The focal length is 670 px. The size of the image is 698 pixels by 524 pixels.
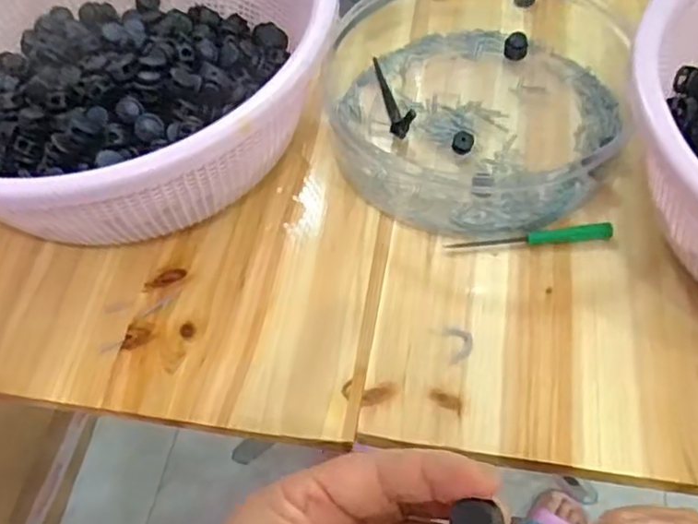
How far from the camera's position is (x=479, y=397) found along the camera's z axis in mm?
348

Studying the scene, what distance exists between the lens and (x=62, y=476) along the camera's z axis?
3.551 ft

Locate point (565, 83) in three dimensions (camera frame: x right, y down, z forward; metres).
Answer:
(0.153, -0.126, 0.472)

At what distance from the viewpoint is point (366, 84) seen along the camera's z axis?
48.6cm

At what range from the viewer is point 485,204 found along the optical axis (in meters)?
0.41

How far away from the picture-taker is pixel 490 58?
49.5 centimetres

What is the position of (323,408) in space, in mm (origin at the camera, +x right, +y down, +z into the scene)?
(-14, 77, 354)

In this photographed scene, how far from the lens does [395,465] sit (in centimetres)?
24.1

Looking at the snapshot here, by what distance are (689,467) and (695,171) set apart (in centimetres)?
14.3

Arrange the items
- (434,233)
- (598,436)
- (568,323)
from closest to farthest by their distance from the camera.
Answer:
(598,436), (568,323), (434,233)

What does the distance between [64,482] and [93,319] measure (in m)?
0.83

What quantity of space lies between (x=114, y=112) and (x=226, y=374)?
0.17 metres

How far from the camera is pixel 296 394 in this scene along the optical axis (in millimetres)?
359

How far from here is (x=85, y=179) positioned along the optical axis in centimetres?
31.3

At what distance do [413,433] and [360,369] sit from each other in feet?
0.15

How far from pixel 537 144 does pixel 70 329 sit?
313mm

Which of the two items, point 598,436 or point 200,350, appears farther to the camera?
point 200,350

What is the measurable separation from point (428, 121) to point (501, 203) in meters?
0.09

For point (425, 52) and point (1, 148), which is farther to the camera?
point (425, 52)

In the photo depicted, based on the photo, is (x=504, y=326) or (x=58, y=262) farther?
(x=58, y=262)

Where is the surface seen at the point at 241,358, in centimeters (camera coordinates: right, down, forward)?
(-6.0, 5.3, 37.3)

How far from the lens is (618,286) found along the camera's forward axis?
0.38 m

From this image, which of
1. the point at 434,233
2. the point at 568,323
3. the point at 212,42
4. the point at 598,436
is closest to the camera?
the point at 598,436
